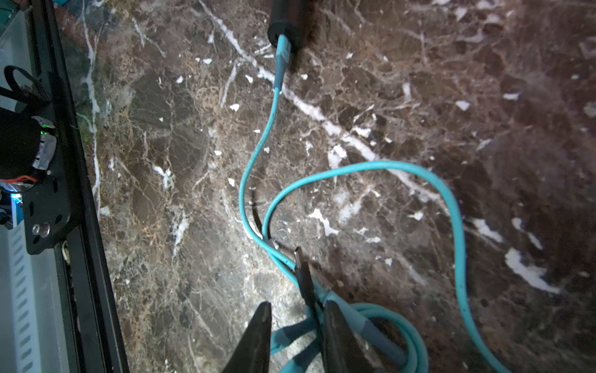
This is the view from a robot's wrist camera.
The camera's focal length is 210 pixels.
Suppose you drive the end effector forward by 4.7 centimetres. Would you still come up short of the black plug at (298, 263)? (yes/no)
no
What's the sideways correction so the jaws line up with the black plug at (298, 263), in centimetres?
right by 0.1
